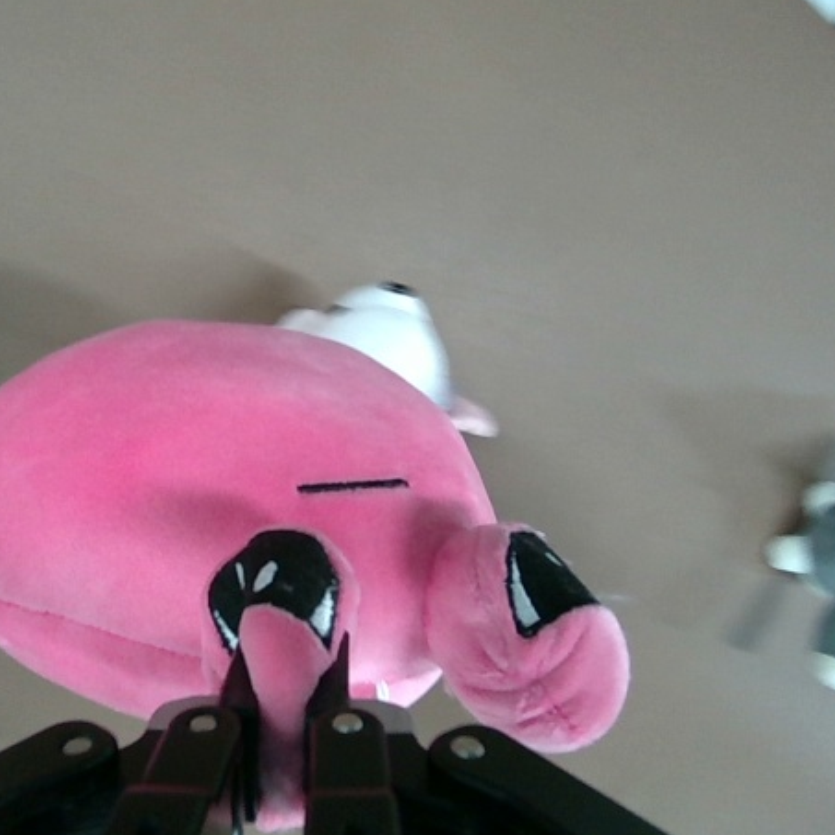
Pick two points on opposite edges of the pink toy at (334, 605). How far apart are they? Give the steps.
Actual size ≈ 17.2 cm
Edges: (11, 382), (546, 751)
Size in the image = √((546 − 11)² + (751 − 382)²) = 650 px
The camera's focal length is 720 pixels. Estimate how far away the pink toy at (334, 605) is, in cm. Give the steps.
Distance from the camera = focal length × actual size ÷ size in the image = 720 × 17.2 ÷ 650 = 19.1 cm
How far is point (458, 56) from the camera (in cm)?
53.8
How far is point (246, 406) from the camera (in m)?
0.195
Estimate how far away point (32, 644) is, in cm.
18.5
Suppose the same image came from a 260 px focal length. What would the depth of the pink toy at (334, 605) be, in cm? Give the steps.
Distance from the camera = focal length × actual size ÷ size in the image = 260 × 17.2 ÷ 650 = 6.9 cm
